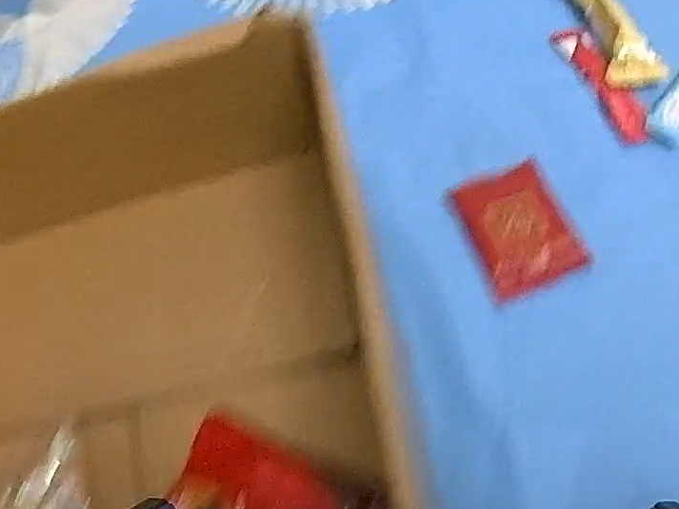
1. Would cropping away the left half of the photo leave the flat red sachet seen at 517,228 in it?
Yes.
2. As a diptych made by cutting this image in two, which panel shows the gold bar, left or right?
Right.
